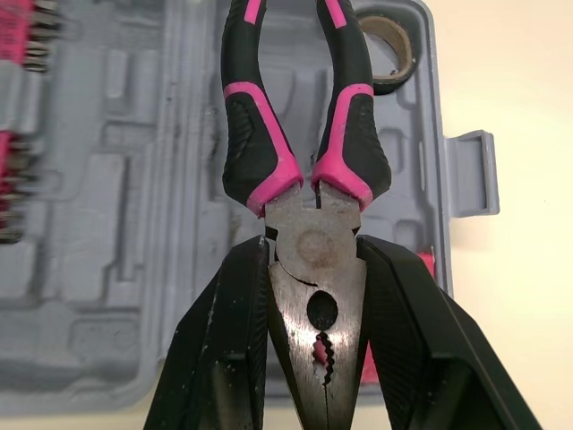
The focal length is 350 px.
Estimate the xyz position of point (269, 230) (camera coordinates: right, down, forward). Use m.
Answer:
(-0.005, 0.004, 0.091)

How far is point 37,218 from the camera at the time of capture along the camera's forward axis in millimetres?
144

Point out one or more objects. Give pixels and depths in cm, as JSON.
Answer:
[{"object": "pliers", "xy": [310, 236], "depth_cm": 8.8}]

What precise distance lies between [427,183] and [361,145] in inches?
3.34

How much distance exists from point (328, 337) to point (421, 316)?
0.03 m

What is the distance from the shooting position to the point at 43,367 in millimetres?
136

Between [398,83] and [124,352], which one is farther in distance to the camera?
[398,83]

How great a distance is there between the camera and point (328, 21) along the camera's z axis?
0.12 m

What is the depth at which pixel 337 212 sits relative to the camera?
92 millimetres

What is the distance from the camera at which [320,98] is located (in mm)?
172

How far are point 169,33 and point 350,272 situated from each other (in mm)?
140

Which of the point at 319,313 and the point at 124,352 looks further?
the point at 124,352

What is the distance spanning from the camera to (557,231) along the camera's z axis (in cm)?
18.9

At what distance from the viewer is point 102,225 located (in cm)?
14.2

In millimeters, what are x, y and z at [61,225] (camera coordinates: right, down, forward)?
(-95, 4, 145)

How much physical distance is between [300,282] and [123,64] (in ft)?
0.46

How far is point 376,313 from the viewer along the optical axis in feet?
0.27

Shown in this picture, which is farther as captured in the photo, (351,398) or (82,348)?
(82,348)
